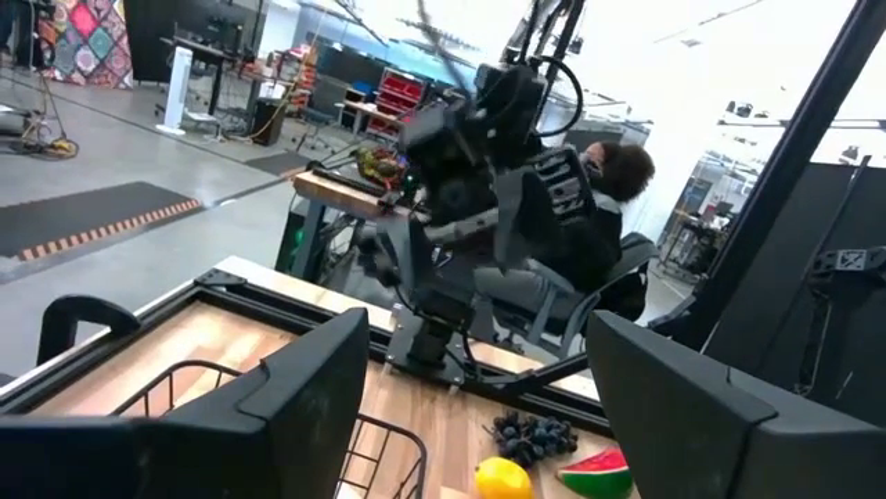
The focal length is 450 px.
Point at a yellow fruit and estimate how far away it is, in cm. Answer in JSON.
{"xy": [503, 478], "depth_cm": 49.6}
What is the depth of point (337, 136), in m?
5.280
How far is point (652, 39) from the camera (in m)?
4.434
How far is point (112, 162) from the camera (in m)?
3.570
